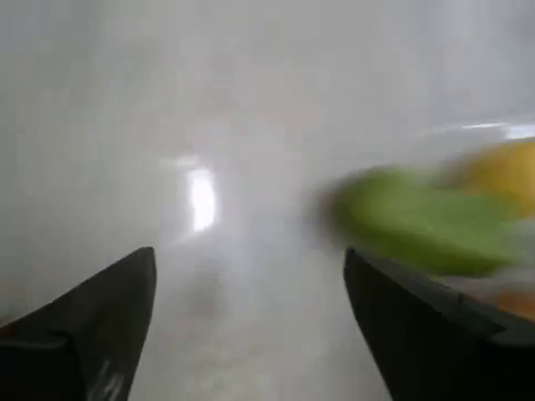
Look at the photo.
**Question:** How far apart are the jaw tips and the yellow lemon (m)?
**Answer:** 0.199

